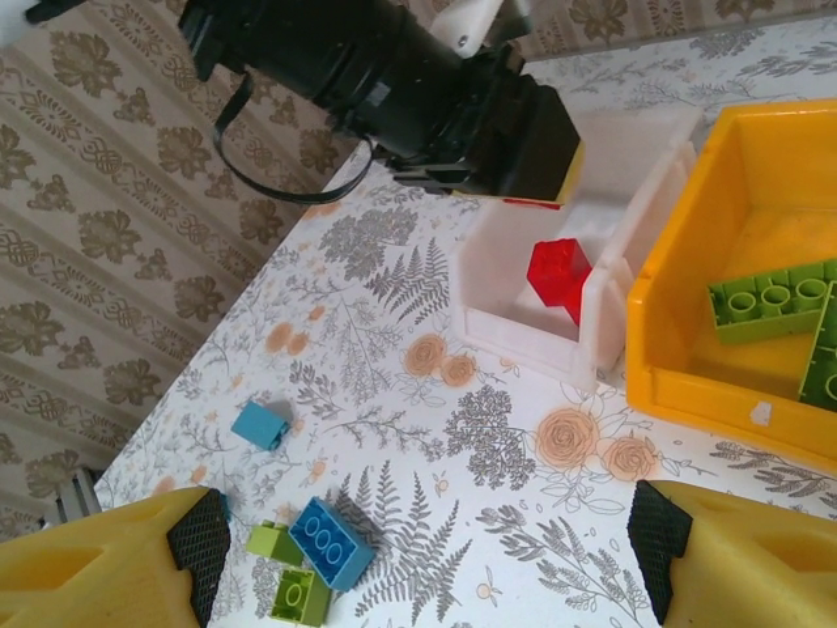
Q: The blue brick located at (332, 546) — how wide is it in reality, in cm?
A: 3.7 cm
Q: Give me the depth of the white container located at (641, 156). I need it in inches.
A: 13.9 in
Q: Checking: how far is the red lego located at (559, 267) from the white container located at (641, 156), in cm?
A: 9.8 cm
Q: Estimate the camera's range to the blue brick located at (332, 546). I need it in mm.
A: 348 mm
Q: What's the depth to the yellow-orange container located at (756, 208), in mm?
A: 327 mm
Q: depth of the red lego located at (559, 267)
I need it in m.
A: 0.349 m
